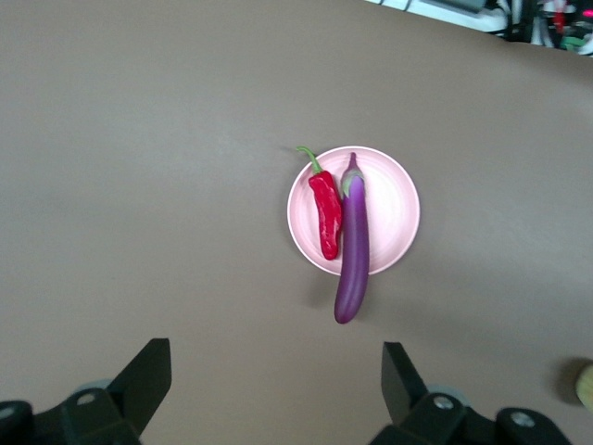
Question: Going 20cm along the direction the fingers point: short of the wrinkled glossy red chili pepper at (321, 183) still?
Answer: yep

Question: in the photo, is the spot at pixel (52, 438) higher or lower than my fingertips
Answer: lower

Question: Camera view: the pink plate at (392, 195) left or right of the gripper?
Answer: right

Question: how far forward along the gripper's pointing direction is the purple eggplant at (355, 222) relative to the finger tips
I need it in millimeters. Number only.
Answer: 359

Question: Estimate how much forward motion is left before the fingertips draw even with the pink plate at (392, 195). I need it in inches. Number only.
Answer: 15.7

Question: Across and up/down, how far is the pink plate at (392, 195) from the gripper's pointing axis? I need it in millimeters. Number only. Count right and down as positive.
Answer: (153, -76)

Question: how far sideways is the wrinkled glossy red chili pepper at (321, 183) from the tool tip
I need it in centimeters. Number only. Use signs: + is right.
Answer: 4.3

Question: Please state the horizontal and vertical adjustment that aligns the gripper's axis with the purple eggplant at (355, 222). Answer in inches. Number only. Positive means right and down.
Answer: (3.5, -1.4)

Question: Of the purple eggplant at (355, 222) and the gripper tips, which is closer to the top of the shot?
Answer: the purple eggplant at (355, 222)

